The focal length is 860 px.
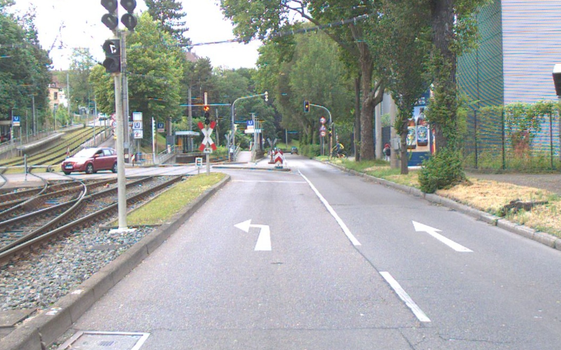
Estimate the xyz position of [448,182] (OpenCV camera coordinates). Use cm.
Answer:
(475, 20, 2436)

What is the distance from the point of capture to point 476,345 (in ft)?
22.1

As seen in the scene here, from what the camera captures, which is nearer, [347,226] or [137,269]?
[137,269]

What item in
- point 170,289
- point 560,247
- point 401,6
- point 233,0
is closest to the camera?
point 170,289

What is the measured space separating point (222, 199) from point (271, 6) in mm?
23457

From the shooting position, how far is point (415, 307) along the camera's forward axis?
8204mm

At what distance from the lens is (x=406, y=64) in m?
33.3

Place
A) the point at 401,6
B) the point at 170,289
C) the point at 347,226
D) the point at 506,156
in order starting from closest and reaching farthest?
the point at 170,289, the point at 347,226, the point at 401,6, the point at 506,156

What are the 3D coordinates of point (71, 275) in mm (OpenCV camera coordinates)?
(-2398, 1096, 9888)

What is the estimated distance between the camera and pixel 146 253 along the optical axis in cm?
1163

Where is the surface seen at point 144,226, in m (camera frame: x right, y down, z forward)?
(-2.37, 0.86, 15.03)

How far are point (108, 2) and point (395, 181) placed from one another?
65.7 ft

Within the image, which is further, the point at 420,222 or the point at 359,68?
the point at 359,68

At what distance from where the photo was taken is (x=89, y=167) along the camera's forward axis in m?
50.9

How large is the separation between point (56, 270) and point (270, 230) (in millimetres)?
5516

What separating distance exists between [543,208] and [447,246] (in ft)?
11.8

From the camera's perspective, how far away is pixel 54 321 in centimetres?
686

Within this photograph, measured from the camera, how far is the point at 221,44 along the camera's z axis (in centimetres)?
4044

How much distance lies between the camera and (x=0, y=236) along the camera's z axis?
51.7 ft

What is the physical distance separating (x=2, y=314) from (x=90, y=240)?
6749mm

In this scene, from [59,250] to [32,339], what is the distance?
7.29m

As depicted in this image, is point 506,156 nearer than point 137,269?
No

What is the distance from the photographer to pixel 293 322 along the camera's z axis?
24.7 feet
